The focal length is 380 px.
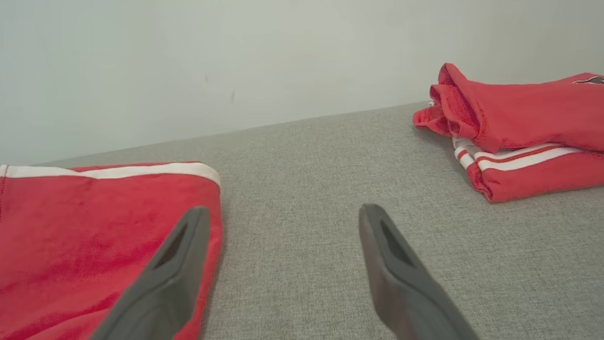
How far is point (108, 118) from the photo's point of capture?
651 millimetres

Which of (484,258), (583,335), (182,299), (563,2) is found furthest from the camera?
(563,2)

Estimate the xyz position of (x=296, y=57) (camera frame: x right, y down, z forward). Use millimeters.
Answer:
(-9, -176, 612)

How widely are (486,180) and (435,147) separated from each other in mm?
81

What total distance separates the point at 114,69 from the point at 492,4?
1.940ft

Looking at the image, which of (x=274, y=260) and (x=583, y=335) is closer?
(x=583, y=335)

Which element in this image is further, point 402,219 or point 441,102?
point 441,102

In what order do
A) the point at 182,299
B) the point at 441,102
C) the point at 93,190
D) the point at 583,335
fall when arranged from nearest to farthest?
the point at 182,299 < the point at 583,335 < the point at 93,190 < the point at 441,102

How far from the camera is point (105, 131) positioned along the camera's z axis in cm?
66.0

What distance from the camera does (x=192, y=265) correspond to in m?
0.090

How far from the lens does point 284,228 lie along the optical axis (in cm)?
26.8

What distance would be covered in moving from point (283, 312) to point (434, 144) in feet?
0.721

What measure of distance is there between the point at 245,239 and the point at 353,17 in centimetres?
44.2

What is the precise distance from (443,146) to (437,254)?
143 millimetres

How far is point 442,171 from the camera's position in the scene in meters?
0.305

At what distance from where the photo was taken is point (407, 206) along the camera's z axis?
271 mm

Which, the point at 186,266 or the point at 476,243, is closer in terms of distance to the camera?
the point at 186,266

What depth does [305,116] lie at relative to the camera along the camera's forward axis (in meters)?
0.650

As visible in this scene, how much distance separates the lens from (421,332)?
0.230 ft

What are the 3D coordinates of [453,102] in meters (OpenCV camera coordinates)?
(0.132, -0.059, 0.336)

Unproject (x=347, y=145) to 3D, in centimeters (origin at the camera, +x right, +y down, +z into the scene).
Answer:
(4.4, -2.4, 37.5)

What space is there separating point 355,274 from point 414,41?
482 millimetres

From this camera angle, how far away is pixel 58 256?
0.222 metres
